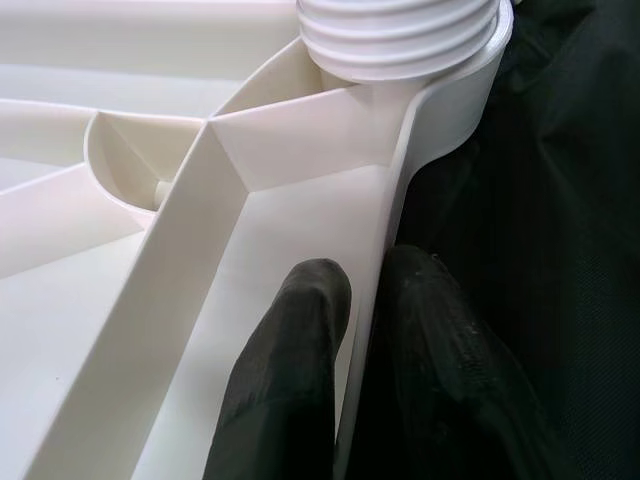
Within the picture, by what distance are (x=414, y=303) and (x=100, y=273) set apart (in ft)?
0.428

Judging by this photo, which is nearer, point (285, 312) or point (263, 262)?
point (285, 312)

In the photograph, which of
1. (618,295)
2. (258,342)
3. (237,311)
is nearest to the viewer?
(258,342)

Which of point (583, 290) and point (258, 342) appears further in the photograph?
point (583, 290)

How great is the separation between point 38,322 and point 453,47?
16.6cm

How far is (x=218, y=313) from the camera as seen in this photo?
0.134 m

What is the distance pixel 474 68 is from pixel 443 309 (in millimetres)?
68

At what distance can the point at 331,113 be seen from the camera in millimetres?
130

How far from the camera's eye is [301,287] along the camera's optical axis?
0.244 feet

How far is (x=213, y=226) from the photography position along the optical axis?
14.1 centimetres

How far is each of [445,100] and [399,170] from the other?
2.6 cm

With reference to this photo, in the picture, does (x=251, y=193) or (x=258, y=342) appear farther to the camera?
(x=251, y=193)

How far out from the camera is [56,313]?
0.151 metres

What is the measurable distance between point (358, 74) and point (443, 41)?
0.022 metres

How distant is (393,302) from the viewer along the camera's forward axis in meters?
0.077

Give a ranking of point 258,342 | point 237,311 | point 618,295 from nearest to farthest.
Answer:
point 258,342 → point 618,295 → point 237,311

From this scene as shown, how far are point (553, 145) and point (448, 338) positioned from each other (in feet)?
0.305

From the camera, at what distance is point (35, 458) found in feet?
0.268

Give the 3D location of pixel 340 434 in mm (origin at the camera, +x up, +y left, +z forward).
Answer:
(-34, -3, 70)

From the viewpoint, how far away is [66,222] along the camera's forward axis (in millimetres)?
149

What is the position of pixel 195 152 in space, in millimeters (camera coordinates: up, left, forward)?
(28, 42, 131)

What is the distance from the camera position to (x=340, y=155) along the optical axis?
14.5cm

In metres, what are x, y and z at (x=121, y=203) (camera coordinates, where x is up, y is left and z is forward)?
(0.013, 0.073, 0.146)
